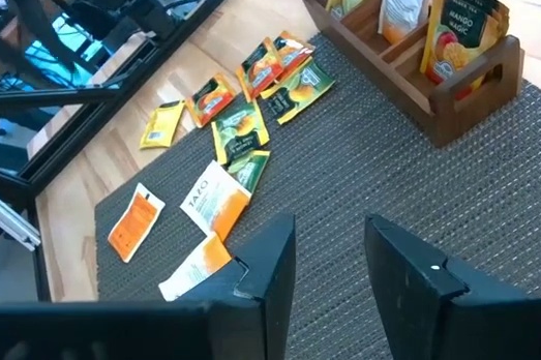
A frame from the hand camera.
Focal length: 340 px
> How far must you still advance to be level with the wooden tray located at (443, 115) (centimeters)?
Around 15.5 centimeters to go.
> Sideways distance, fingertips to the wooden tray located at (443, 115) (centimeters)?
Around 9.3 centimeters to the right.
